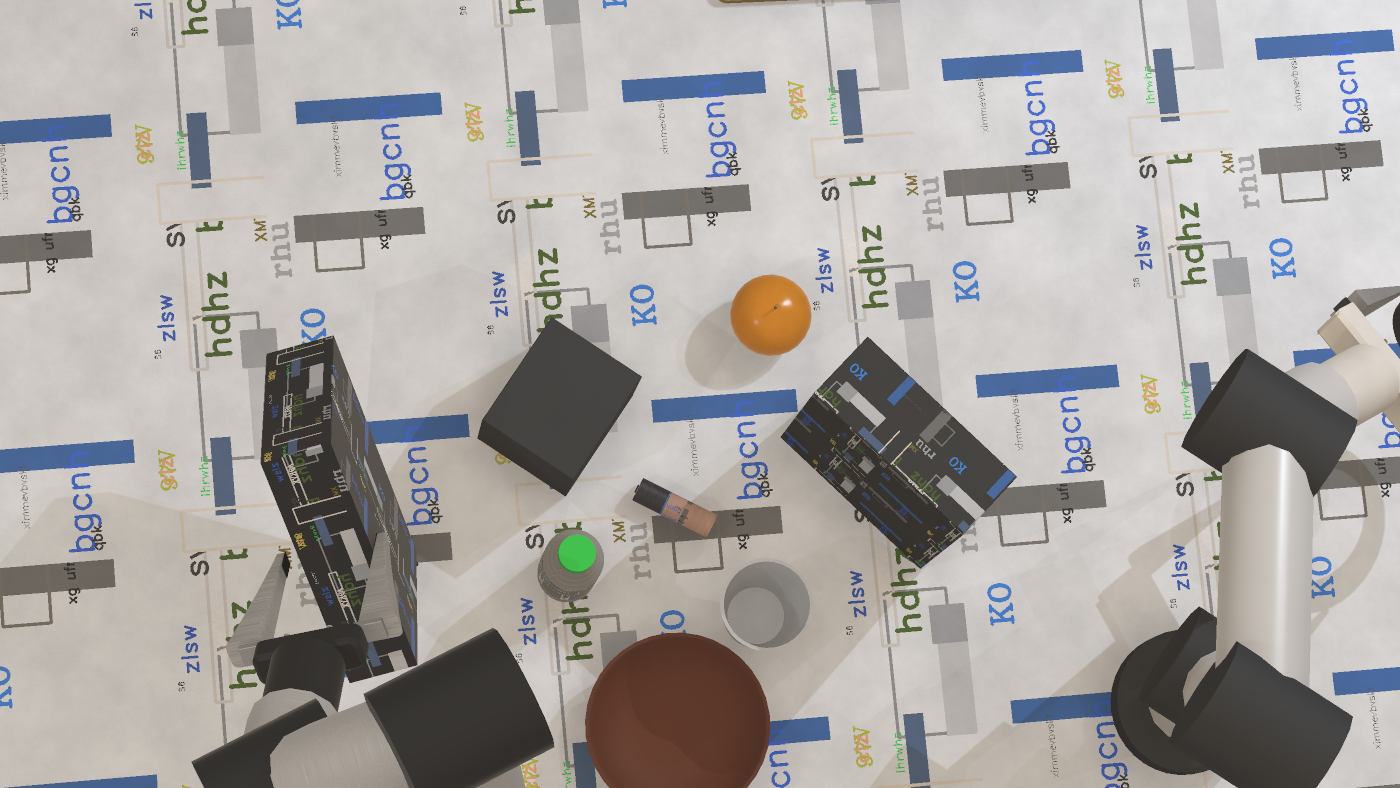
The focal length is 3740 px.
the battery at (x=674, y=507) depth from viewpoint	313 centimeters
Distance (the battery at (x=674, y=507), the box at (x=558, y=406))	15 centimeters
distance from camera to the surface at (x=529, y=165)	319 centimeters
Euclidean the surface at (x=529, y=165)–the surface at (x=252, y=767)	73 centimeters
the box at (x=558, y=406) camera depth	306 centimeters
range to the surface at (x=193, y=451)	312 centimeters
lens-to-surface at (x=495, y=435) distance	308 centimeters
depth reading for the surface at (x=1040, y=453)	320 centimeters
